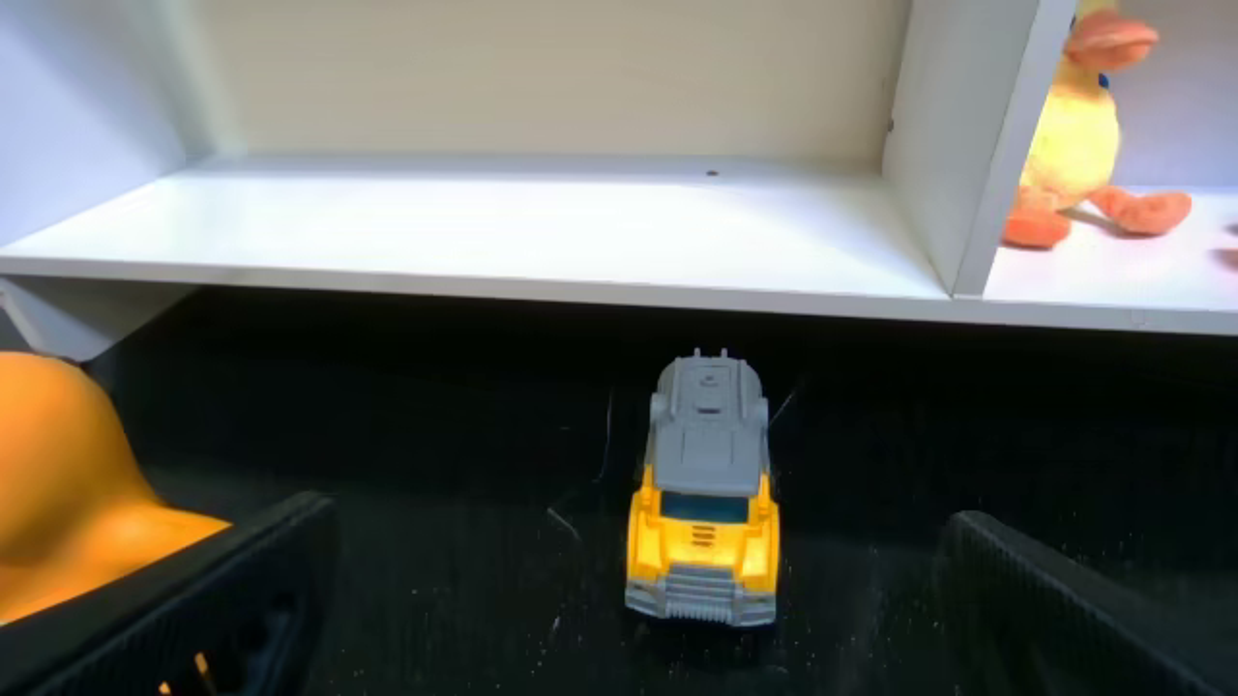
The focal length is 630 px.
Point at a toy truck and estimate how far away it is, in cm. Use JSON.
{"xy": [703, 522], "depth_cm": 22.9}
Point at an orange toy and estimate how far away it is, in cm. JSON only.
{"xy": [88, 524], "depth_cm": 19.2}
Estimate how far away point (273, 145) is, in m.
0.52
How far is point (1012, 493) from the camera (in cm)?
30.0
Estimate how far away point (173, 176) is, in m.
0.48
